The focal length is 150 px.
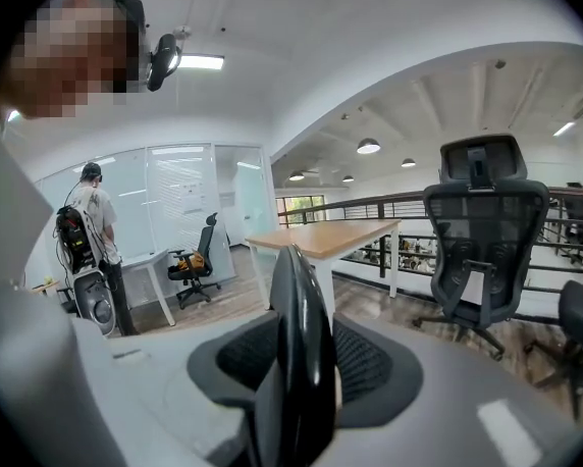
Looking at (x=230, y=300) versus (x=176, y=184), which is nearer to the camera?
(x=230, y=300)

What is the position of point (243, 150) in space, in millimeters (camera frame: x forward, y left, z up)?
(2871, 1003, 1679)

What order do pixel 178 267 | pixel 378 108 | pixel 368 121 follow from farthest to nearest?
1. pixel 368 121
2. pixel 378 108
3. pixel 178 267

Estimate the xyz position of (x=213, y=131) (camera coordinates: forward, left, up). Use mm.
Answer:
(2389, 1453, 1860)

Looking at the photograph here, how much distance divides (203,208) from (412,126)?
6558mm

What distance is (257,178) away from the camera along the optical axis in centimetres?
316.6

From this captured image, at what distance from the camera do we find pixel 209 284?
2144 millimetres

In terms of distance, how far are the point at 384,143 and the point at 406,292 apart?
20.461ft

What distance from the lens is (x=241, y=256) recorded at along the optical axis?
4.104 meters

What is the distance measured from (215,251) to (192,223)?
60.0 cm

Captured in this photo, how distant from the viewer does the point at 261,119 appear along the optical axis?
9.345ft

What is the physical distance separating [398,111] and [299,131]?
12.395ft

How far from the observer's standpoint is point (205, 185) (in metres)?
2.409

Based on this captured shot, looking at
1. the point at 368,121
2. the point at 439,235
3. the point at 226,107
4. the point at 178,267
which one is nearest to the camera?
the point at 439,235

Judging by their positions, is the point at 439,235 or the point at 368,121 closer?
the point at 439,235

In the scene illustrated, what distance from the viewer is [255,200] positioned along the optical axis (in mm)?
3366

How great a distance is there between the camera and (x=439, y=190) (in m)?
0.447

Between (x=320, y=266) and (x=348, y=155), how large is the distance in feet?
23.400

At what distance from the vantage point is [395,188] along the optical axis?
5672mm

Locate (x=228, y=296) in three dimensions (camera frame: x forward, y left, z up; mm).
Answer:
(1944, 864, -844)

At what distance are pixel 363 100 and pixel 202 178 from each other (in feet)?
8.582

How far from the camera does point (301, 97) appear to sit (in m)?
2.009
